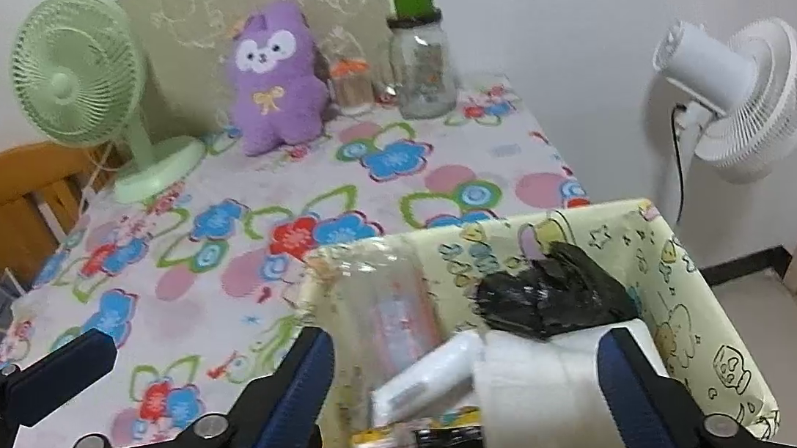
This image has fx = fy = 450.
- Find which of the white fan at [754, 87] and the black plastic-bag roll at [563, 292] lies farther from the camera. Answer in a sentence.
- The more distant is the white fan.
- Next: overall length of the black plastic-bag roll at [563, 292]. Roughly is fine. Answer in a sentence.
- I'd put the black plastic-bag roll at [563, 292] at 7 cm.
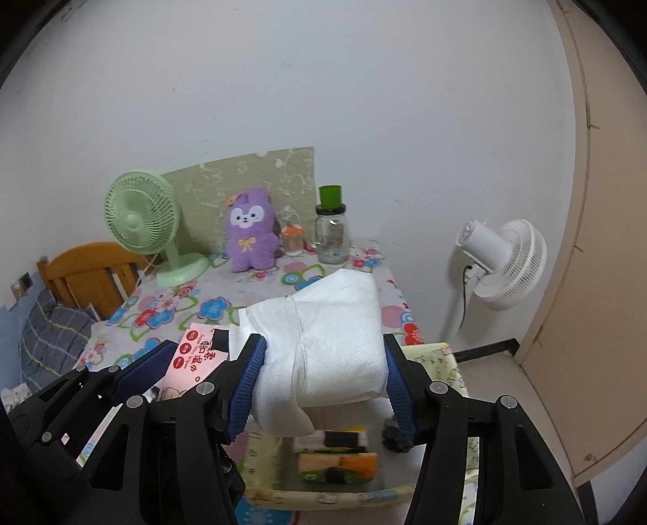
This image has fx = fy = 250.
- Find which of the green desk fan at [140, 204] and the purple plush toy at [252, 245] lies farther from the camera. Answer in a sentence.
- The more distant is the purple plush toy.
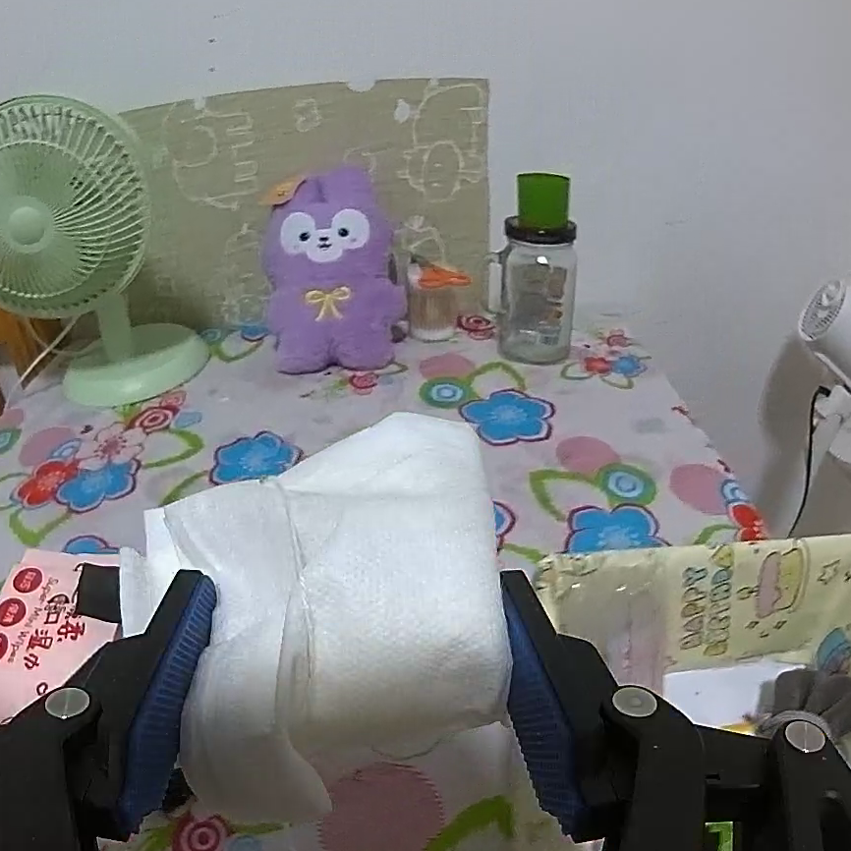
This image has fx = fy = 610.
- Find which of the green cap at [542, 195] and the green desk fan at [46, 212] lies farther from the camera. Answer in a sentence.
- The more distant is the green cap.
